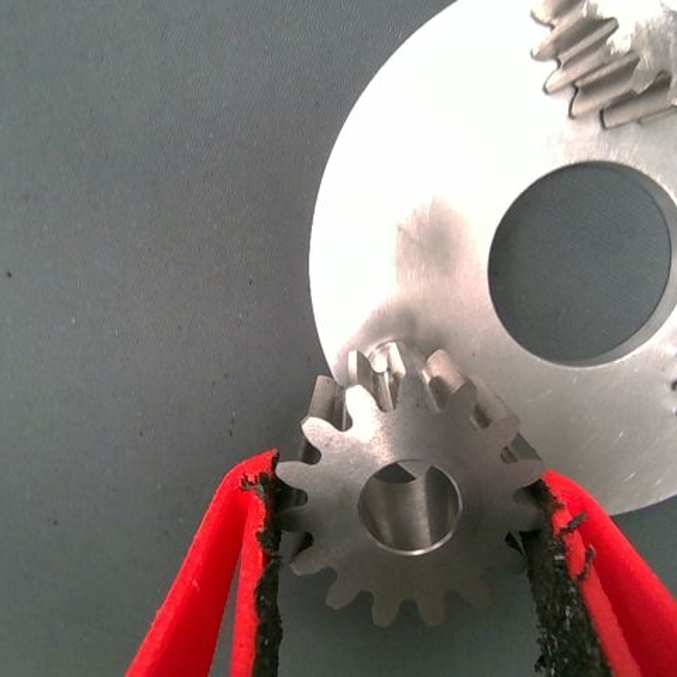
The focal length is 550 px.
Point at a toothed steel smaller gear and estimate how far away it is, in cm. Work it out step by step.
Position in the image: (413, 412)
Endpoints: (363, 589), (464, 376)
Size in pixels = sqrt((464 - 363)**2 + (589 - 376)**2) = 236 px
Physical size ~ 3.7 cm
Distance from the camera = focal length * physical size / size in pixels = 550 * 3.7 / 236 = 8.6 cm
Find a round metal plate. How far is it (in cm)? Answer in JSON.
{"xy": [454, 127], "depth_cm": 12.9}
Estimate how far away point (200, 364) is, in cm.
14.6
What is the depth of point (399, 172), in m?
0.131
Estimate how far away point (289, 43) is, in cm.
13.1
